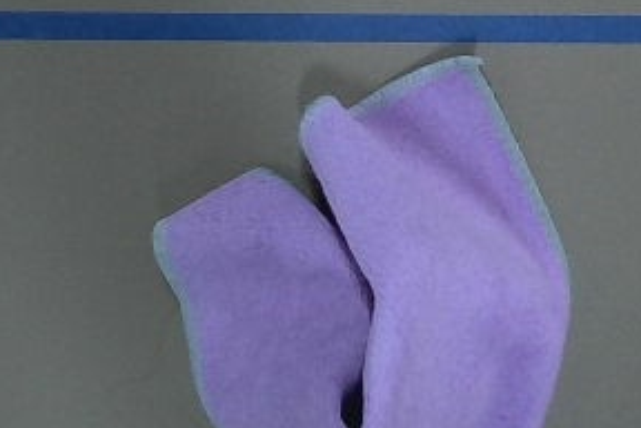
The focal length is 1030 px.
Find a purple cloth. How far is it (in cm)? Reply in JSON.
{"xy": [408, 317], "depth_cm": 30.8}
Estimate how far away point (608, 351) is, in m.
0.394
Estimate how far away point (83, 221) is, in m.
0.387
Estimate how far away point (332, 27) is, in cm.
37.3
